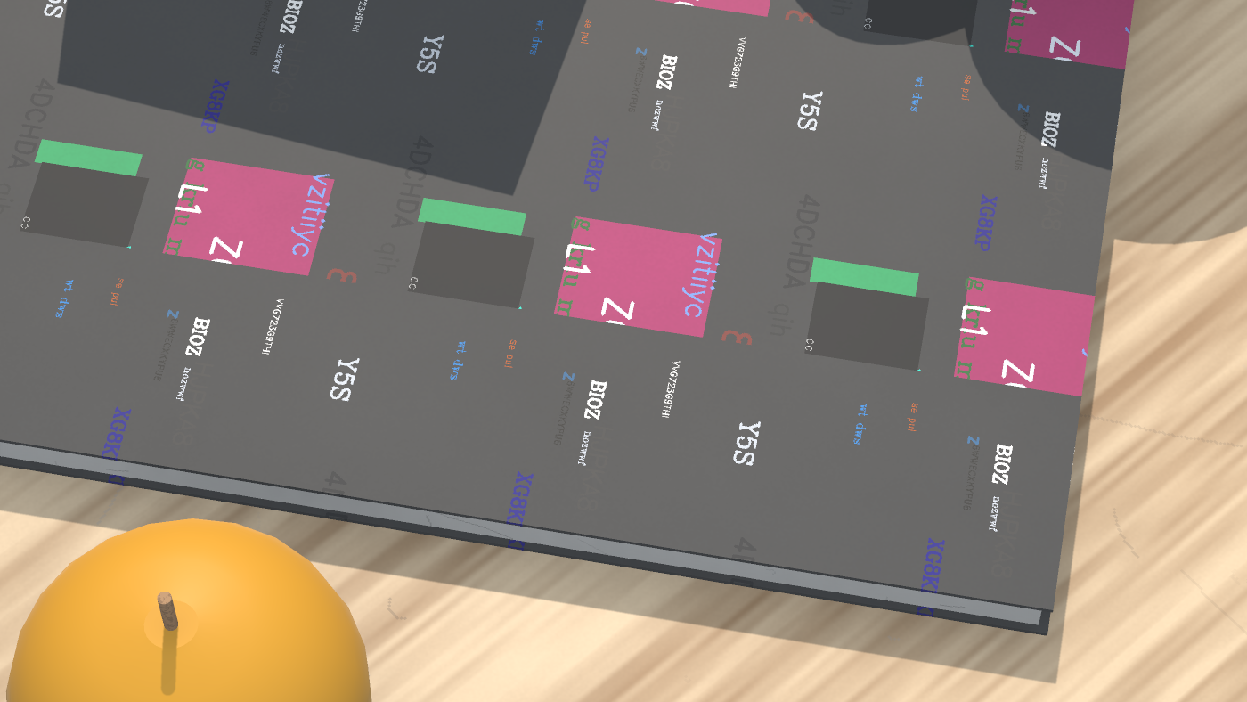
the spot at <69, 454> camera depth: 0.671 meters
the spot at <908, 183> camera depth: 0.699 meters
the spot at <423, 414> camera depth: 0.670 meters
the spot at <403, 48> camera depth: 0.716 meters
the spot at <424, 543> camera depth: 0.668 meters
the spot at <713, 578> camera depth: 0.663 meters
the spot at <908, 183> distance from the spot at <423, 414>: 0.112 meters
